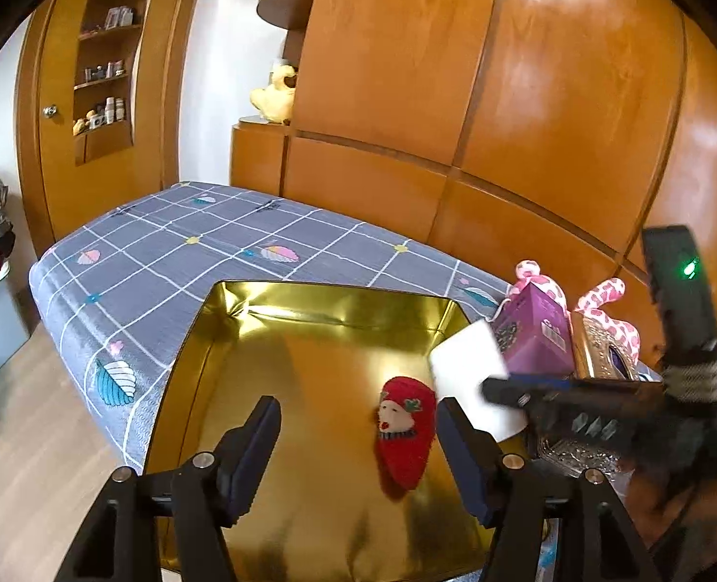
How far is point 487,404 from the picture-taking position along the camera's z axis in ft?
0.61

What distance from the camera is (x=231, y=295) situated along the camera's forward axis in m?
0.31

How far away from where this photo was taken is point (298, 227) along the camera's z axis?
552mm

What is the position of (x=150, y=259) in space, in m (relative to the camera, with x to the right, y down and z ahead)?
(-0.338, -0.061, 0.399)

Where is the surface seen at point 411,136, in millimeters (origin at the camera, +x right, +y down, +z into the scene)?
(103, -306, 523)

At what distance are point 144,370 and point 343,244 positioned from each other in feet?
1.23

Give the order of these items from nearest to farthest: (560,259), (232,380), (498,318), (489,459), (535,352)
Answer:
(489,459) < (535,352) < (232,380) < (498,318) < (560,259)

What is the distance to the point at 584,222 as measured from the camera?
43.5cm

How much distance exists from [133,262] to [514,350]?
0.54 meters

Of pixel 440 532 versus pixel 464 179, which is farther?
pixel 464 179

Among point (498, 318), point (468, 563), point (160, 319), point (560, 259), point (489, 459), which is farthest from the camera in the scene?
point (560, 259)

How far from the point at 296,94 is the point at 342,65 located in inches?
5.22

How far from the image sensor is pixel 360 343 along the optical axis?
0.33 metres

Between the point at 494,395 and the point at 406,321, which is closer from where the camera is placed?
the point at 494,395

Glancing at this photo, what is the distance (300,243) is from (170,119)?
5.432 feet

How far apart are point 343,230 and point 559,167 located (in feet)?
1.42

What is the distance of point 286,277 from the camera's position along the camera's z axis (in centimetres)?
41.0

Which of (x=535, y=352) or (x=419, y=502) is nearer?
(x=419, y=502)

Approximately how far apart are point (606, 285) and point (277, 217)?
1.962 ft

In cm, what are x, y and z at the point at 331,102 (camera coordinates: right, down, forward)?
(-5.6, -41.3, 55.5)

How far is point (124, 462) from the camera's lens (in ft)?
0.60

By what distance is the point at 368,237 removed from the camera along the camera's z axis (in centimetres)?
55.8

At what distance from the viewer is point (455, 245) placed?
58.7cm
